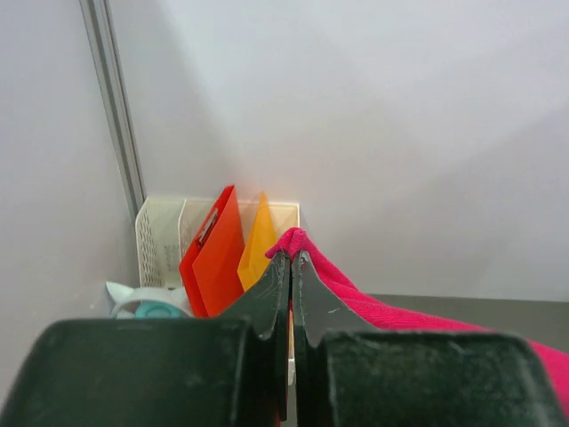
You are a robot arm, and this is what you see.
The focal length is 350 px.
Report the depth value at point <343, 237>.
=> 32 inches
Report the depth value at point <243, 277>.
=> 21 inches
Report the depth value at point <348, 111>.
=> 25 inches
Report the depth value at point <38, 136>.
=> 18 inches
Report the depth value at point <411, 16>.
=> 21 inches
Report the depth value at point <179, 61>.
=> 23 inches
